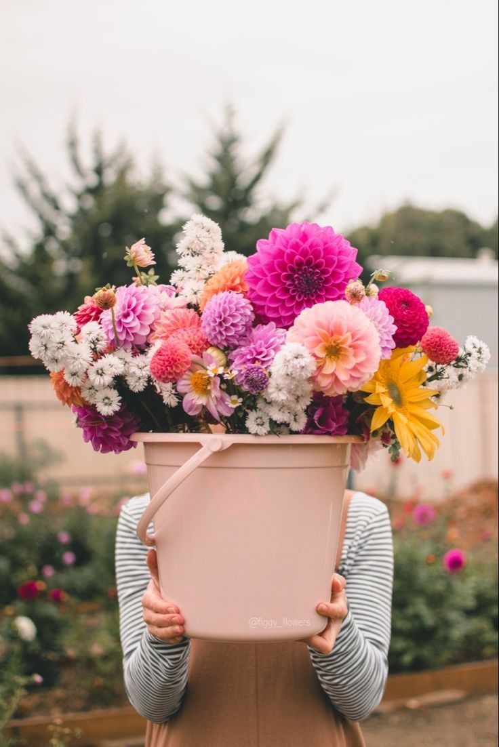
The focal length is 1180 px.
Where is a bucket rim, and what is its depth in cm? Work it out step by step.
Position in the image: (242, 438)
Endpoints: (130, 438), (363, 440)
Apparent size = sqrt((363 - 130)**2 + (440 - 438)**2) = 233 px
Real size ~ 27.7 cm
Distance from the camera = focal length * real size / apparent size = 1180 * 27.7 / 233 = 140.3 cm
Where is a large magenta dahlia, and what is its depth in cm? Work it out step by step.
Position in the image: (298, 270)
Endpoints: (249, 297), (349, 242)
Apparent size = sqrt((349 - 249)**2 + (297 - 242)**2) = 114 px
Real size ~ 13.6 cm
Distance from the camera = focal length * real size / apparent size = 1180 * 13.6 / 114 = 140.8 cm
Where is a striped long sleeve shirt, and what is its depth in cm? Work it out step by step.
Position in the image: (333, 668)
Endpoints: (120, 634), (389, 609)
Apparent size = sqrt((389 - 120)**2 + (634 - 609)**2) = 270 px
Real size ~ 41.3 cm
Distance from the camera = focal length * real size / apparent size = 1180 * 41.3 / 270 = 180.5 cm
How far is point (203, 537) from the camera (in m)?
1.45
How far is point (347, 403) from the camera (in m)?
1.46
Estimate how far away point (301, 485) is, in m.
1.44
